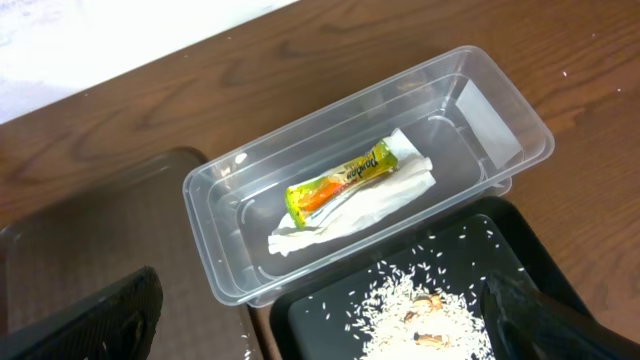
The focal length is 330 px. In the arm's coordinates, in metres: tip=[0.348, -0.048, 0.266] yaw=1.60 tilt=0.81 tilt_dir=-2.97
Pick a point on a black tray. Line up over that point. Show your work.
Black tray: pixel (312, 336)
Spot straight below the gripper: (354, 304)
Offset right in the picture: about -0.045 m
Offset up in the picture: about -0.033 m
Picture right, in the arm's axes = (cos(yaw), sin(yaw)) = (cos(1.60), sin(1.60)) = (-0.029, 1.000)
Picture up, in the arm's axes = (-sin(yaw), cos(yaw)) = (-1.000, -0.029)
Move = offset right * picture right + offset up * picture up = -0.045 * (-0.029, 1.000) + (-0.033) * (-1.000, -0.029) = (0.034, -0.044) m
Goal = tip + move = (0.348, -0.048) + (0.034, -0.044) = (0.382, -0.092) m
Length of the move = sqrt(0.034^2 + (-0.044)^2) = 0.056 m
Lined up already (within 0.02 m)? 0.056 >= 0.02, so no
